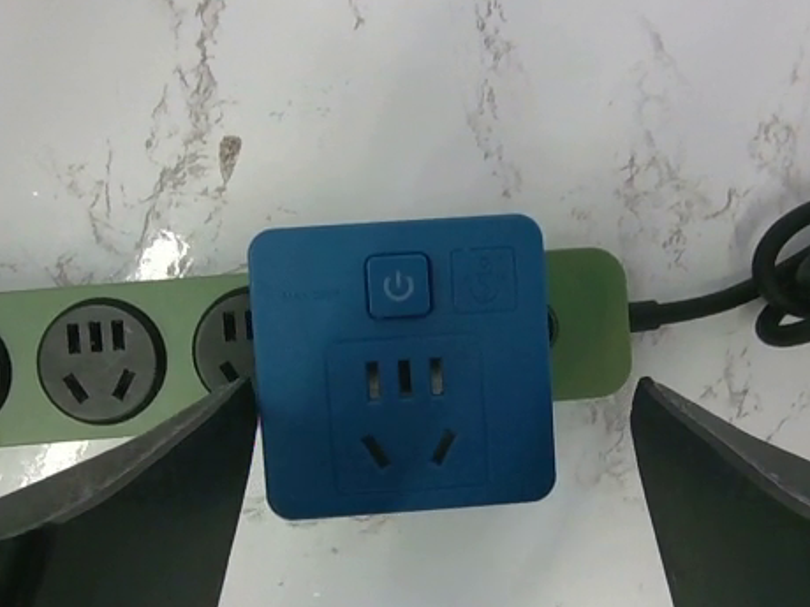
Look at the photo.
**Question:** If a scanner read the photo column by column starting from the left, which would it reach first: the green power strip or the blue plug adapter?
**Answer:** The green power strip

**Question:** If the goal is to get the green power strip nearer the photo's vertical midline, should I tap its right or left side?
**Answer:** Left

